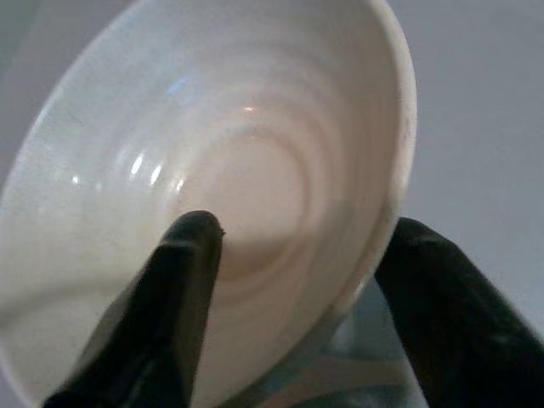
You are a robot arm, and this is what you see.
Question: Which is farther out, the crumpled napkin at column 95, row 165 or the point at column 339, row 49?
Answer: Crumpled napkin not found

Question: Where in the image can you see a bowl?
Answer: column 237, row 153

Question: How far does the camera sit from the point at column 301, row 27? Say it as you would aloud.
Answer: One hundred twenty-one millimetres

